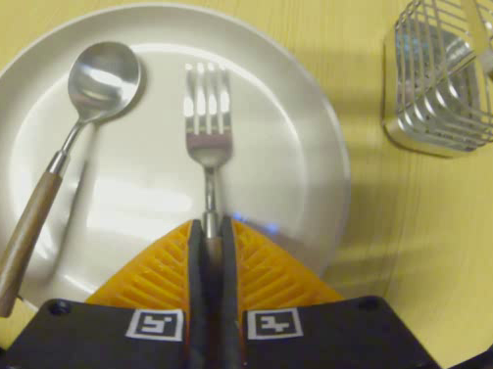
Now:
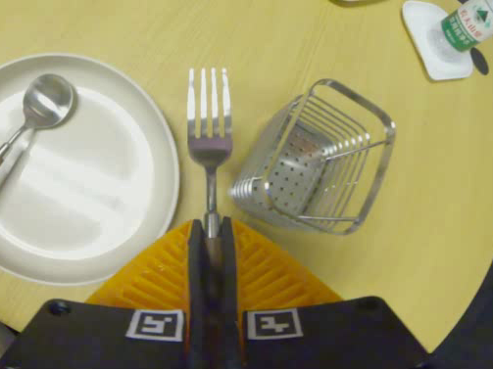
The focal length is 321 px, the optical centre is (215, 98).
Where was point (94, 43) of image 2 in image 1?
[143, 1]
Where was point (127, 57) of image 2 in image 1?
[192, 5]
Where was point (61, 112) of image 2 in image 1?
[127, 88]
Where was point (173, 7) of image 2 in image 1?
out of view
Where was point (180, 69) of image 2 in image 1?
[263, 3]
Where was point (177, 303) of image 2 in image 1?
on the gripper
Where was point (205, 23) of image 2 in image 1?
out of view
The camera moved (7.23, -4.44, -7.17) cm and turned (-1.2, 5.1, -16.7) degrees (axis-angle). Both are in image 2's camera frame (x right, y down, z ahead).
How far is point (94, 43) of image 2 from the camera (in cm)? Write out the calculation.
In image 1: (143, 1)
Lens distortion: too large to triangulate
Depth by eye ~ 30.1 cm
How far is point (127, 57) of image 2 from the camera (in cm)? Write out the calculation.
In image 1: (192, 5)
Lens distortion: too large to triangulate
Depth by eye ~ 30.2 cm
